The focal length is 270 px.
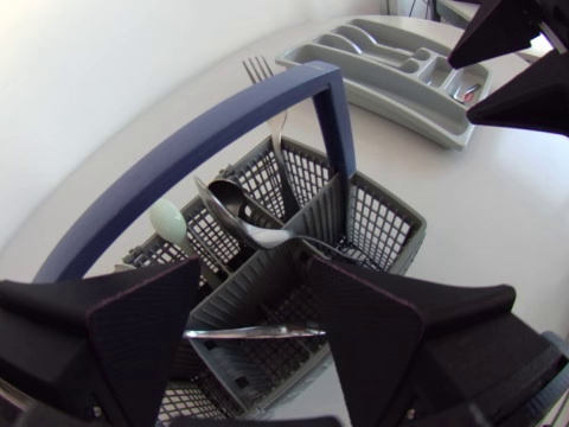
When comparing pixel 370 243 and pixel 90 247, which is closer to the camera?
pixel 90 247

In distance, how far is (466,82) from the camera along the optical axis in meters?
0.39

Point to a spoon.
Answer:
[266,237]

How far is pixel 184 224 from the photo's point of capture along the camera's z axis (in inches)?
7.86

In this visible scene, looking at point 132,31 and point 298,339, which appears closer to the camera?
point 298,339

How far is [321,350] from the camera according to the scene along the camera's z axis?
13.2cm

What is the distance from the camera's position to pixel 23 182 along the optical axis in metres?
0.41

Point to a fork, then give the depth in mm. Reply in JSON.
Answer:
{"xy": [277, 128], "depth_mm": 220}

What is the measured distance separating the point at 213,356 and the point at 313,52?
516 millimetres

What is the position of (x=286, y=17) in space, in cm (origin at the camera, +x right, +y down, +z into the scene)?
(2.3, -60.6, 67.6)

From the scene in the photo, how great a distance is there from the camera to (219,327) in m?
0.19

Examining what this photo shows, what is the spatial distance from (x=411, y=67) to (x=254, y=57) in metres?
0.39

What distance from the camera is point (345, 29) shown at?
0.49 m

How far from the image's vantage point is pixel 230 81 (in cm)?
53.7

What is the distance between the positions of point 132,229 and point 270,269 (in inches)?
10.74

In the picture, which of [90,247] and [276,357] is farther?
[276,357]

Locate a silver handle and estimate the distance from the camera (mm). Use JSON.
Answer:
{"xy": [255, 335], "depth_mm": 175}

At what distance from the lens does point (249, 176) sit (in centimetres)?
23.3

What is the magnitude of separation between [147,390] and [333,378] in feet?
0.68

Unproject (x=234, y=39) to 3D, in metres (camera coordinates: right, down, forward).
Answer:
(-0.127, -0.473, 0.615)
